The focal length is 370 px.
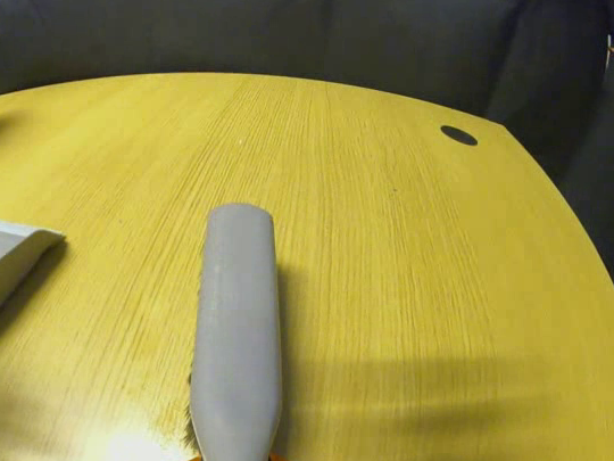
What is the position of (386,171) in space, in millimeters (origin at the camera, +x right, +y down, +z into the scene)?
(73, -63, 329)

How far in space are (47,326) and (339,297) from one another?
0.17 meters

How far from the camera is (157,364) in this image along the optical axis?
0.16 metres

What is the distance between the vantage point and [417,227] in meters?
0.28

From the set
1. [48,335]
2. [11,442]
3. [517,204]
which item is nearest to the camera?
[11,442]

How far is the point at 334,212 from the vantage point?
10.63 inches

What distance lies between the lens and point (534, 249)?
290 mm

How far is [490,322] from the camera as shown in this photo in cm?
21.7

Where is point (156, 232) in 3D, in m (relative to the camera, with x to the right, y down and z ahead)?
(-0.099, -0.001, 0.228)

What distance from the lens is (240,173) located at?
290mm

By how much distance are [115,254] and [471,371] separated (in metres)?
0.23

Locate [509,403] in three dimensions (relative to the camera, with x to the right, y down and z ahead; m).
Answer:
(0.129, 0.105, 0.173)

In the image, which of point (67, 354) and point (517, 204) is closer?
point (67, 354)

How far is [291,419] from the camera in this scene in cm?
14.8

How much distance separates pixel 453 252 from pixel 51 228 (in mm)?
296

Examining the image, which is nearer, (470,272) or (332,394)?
(332,394)

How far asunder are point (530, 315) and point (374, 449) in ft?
0.55

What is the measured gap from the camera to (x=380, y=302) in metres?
0.21

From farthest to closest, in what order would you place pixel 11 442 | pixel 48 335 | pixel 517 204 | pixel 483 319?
pixel 517 204
pixel 483 319
pixel 48 335
pixel 11 442

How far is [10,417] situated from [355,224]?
0.849 feet

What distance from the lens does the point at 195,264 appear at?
0.21 metres

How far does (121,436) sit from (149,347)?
5.5 cm
